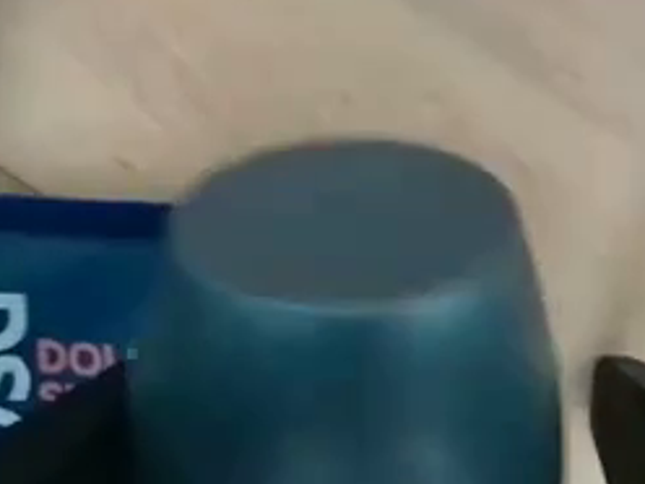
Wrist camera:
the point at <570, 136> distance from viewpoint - 98 millimeters
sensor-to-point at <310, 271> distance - 77 millimeters
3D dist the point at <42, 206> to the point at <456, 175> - 52 millimeters
